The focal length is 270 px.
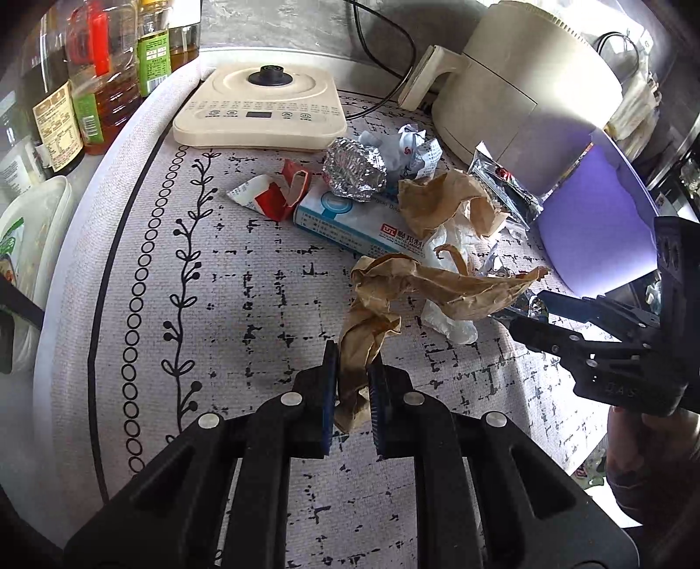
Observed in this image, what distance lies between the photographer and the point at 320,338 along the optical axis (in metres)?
0.155

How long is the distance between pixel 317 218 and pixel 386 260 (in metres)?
0.065

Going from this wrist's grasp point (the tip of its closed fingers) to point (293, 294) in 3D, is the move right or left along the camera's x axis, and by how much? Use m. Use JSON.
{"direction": "left", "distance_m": 0.034}

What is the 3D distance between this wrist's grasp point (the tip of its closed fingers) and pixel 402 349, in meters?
0.050

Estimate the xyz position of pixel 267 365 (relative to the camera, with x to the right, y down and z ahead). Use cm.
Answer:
(-4.4, 4.7, 13.8)

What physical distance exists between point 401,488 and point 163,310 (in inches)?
6.92

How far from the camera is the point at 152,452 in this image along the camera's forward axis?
9.3 cm

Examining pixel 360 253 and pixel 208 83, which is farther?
pixel 208 83

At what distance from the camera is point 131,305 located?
0.127 m

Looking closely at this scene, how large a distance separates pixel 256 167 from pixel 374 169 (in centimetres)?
11.1

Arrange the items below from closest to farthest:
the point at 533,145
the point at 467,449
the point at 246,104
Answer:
the point at 467,449
the point at 246,104
the point at 533,145

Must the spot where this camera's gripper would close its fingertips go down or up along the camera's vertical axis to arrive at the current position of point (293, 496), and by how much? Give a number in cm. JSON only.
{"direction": "down", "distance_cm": 7.8}

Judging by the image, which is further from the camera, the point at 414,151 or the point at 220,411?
the point at 414,151

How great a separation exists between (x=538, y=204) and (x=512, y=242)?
98 mm

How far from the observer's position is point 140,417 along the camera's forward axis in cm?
10.0

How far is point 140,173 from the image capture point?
0.174 m

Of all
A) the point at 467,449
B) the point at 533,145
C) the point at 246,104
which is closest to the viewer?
the point at 467,449

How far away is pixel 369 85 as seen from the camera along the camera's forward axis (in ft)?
1.154

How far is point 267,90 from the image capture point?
239 millimetres

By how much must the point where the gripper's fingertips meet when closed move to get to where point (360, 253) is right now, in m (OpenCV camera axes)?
(0.008, -0.054, 0.061)

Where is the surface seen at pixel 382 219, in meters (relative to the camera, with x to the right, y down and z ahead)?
(0.023, -0.043, 0.184)

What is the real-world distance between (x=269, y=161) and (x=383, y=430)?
0.746ft

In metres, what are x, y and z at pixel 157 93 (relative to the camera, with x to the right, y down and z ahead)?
(-0.211, -0.207, 0.184)

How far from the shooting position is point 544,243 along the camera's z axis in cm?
27.4

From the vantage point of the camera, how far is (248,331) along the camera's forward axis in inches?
5.72

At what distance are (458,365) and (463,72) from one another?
0.348 meters

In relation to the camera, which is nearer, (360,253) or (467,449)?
(467,449)
